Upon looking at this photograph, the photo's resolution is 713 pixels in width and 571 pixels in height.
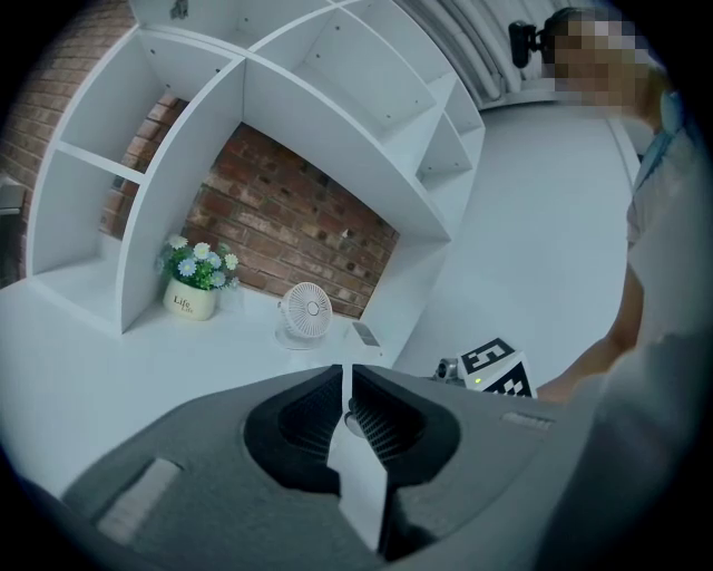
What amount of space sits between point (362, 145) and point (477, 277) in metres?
0.760

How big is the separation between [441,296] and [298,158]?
2.897 ft

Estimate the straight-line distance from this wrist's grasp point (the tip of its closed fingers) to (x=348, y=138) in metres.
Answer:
0.401

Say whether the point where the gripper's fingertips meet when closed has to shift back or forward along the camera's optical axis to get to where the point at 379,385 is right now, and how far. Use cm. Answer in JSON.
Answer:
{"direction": "back", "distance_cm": 3.4}

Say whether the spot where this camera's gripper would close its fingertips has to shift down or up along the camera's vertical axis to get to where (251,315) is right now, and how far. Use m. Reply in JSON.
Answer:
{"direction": "down", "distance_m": 0.043}

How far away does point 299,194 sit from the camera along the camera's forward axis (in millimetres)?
513

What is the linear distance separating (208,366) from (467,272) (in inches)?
39.62

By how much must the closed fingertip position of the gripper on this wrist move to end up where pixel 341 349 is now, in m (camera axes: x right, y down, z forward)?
(-0.052, 0.180, 0.458)

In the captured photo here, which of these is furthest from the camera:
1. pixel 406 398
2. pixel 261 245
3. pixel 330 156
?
pixel 261 245

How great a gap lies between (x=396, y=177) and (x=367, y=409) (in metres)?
0.438

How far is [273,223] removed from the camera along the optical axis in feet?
1.646

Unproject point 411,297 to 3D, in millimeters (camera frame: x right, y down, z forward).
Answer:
(209, 50, 590)

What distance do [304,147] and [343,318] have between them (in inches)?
23.34

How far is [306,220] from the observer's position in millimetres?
556

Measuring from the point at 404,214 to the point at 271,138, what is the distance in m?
0.504

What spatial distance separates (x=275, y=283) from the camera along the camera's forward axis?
0.565 m

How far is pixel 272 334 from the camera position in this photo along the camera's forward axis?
447 mm

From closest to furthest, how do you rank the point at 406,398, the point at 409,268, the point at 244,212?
1. the point at 406,398
2. the point at 244,212
3. the point at 409,268

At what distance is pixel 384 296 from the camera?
68.6 centimetres

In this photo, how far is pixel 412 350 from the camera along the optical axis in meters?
0.849

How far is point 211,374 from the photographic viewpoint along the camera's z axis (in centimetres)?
21.7

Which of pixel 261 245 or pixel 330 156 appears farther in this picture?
pixel 261 245

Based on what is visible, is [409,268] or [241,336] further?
[409,268]

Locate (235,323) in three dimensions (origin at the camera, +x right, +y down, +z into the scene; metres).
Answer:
(-0.318, 0.109, 0.391)

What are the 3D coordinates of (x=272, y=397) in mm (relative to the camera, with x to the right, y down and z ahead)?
(-37, 51, 63)

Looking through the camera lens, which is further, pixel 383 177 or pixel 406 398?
pixel 383 177

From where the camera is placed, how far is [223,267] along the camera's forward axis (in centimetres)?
33.0
